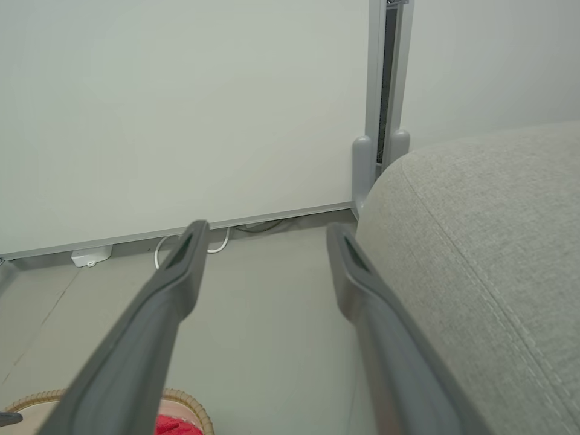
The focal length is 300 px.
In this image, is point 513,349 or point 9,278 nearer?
point 513,349

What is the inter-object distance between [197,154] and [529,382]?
59.4cm

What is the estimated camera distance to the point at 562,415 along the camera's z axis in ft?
0.443

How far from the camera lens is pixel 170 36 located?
478 millimetres

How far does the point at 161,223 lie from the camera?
0.698 meters

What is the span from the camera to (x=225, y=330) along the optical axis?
1.861 ft

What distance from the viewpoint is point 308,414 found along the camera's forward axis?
44.3cm

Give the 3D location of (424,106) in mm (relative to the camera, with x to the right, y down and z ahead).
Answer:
(269, -223, 605)

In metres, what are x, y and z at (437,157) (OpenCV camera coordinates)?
(0.155, -0.063, 0.320)

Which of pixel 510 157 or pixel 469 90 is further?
pixel 469 90

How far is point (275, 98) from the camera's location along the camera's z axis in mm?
559

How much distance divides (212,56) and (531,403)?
0.576m

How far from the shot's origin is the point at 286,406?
45.5 cm

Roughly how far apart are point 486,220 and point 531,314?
3.12 inches

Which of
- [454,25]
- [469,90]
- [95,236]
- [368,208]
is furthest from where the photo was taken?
[95,236]

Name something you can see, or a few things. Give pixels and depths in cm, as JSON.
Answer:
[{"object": "pale wall panel", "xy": [127, 109], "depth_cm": 53.6}]

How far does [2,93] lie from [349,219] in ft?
2.564

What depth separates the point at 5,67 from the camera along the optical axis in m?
0.466
